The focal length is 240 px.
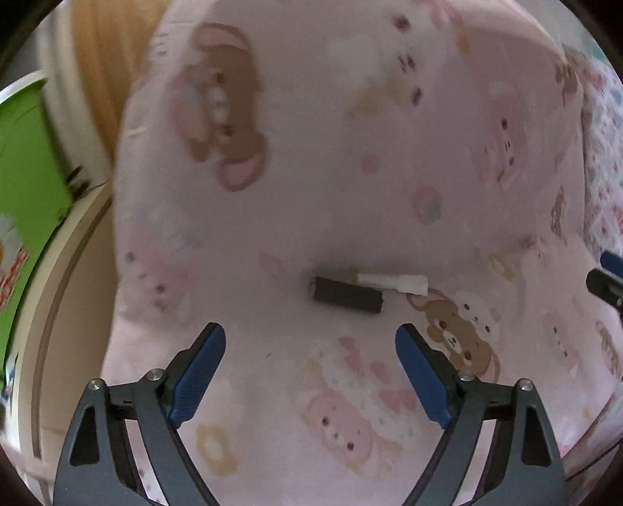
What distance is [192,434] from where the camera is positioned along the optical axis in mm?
107

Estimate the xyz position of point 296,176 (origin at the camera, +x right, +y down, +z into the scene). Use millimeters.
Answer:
(-6, -41, 114)

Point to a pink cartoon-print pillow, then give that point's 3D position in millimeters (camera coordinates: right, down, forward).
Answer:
(331,175), at (10, -39, 107)

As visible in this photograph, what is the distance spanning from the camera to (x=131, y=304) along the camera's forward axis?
0.13 m

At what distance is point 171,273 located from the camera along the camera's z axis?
13.2 cm

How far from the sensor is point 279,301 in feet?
0.53

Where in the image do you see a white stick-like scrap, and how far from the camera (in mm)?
[393, 281], 167 mm

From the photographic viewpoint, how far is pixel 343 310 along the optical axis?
16.1 cm

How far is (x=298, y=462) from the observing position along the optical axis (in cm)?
10.0

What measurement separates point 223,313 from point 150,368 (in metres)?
0.07

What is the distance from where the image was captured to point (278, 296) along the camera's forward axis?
0.16 m

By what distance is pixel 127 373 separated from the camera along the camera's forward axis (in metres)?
0.11

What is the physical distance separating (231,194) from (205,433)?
14.6cm

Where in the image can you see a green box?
(31, 164)

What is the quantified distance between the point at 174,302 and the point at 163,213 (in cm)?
6.2

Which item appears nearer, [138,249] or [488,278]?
[138,249]

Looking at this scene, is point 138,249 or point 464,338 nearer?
point 138,249

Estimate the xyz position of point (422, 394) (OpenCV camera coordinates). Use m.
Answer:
(0.044, 0.052, 0.075)

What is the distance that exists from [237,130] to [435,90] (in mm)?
96

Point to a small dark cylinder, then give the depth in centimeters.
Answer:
(347, 297), 16.1 centimeters

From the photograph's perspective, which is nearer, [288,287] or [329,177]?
[329,177]
